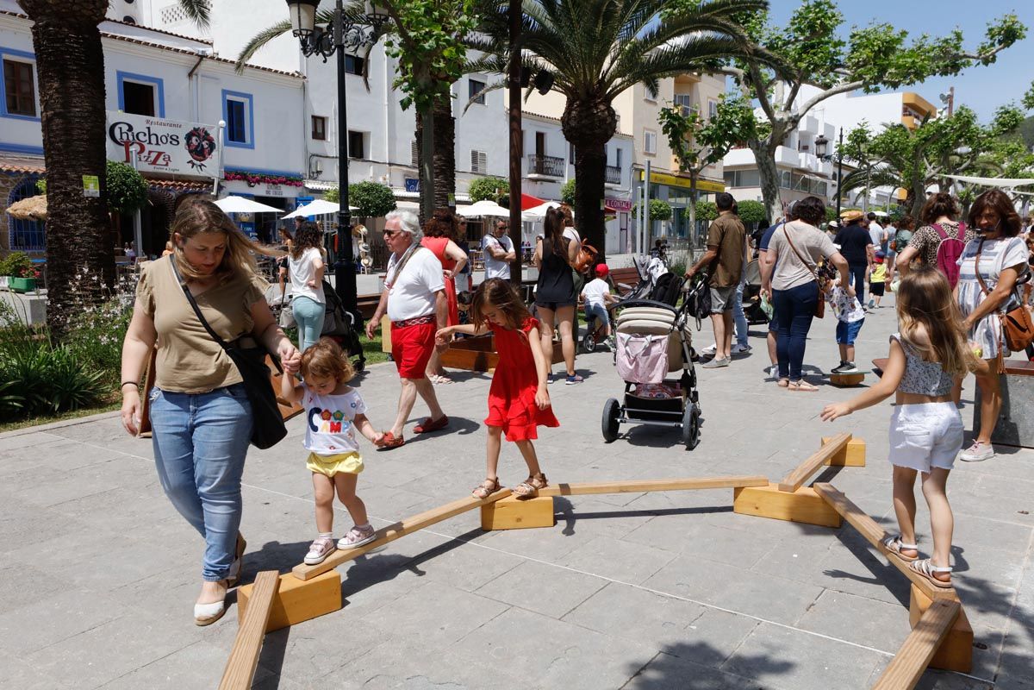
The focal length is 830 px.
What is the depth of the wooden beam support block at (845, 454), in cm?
560.9
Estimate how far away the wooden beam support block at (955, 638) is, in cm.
299.0
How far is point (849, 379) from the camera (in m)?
8.336
